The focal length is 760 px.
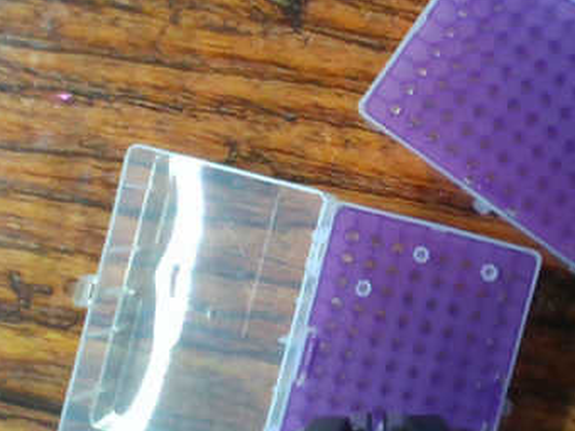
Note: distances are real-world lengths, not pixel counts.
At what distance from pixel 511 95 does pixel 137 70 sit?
0.528ft

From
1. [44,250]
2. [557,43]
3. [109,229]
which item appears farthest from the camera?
[44,250]

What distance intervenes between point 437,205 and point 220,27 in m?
0.12

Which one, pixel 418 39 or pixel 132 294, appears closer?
pixel 418 39

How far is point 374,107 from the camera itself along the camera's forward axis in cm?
28.5

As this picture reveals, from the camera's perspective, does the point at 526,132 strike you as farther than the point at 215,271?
No

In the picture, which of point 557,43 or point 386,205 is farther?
point 386,205

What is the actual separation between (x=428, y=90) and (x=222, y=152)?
100 millimetres

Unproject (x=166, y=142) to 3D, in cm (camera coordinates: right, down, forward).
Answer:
(-5.2, -3.1, 34.1)

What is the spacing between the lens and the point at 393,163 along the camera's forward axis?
329 mm

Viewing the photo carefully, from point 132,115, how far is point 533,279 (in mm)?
183

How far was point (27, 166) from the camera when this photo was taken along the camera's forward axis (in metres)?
0.35

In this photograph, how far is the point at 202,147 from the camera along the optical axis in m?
0.34

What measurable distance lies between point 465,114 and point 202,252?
13.0cm

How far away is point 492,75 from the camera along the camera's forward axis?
0.28 metres

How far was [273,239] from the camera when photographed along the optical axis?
0.33 meters

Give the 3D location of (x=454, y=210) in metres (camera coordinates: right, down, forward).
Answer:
(0.072, -0.002, 0.326)

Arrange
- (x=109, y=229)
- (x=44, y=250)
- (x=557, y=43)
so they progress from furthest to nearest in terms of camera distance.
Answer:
(x=44, y=250), (x=109, y=229), (x=557, y=43)

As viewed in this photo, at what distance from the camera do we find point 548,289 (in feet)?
1.06

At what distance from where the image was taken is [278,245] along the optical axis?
1.097 ft

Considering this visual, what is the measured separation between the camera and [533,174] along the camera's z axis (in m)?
0.28

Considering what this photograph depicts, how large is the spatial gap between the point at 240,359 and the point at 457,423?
10.1 cm

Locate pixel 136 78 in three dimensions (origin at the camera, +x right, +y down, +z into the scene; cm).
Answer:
(-6.4, -5.9, 34.2)
